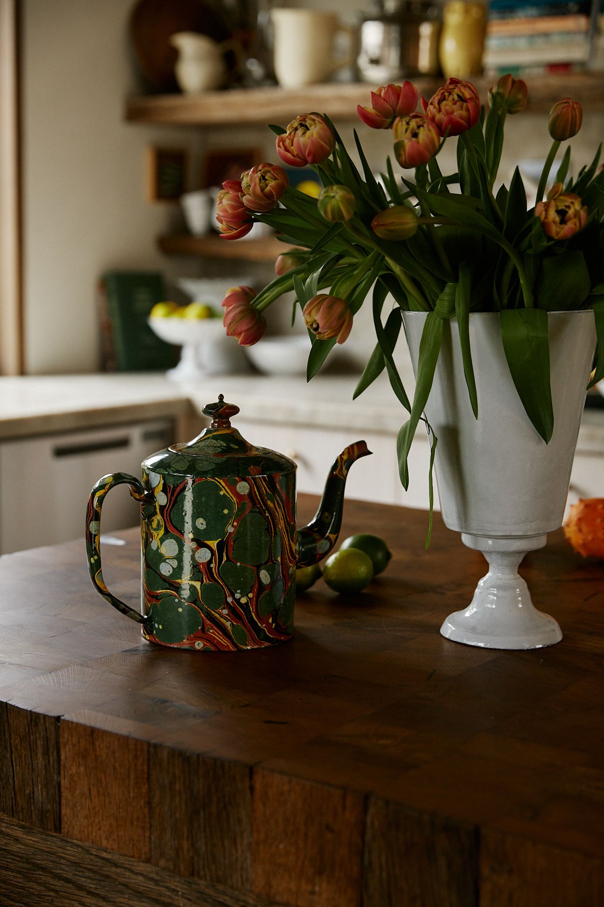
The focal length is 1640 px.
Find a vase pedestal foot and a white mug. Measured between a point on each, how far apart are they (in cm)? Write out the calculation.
Vase pedestal foot: at (502, 601), depth ≈ 147.0 cm
White mug: at (306, 45), depth ≈ 344.4 cm
Difference across the image ≈ 100.0 cm
Depth difference = 344.4 - 147.0 = 197.4 cm
Total distance = sqrt(difference across the image^2 + depth difference^2) = sqrt(100.0^2 + 197.4^2) = 221.3 cm
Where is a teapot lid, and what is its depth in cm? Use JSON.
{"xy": [219, 451], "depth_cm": 144.2}
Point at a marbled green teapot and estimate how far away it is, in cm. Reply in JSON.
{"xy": [219, 538], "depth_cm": 141.2}
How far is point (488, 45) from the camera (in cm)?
318.3
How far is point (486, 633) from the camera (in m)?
1.463
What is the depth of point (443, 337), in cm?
141.8
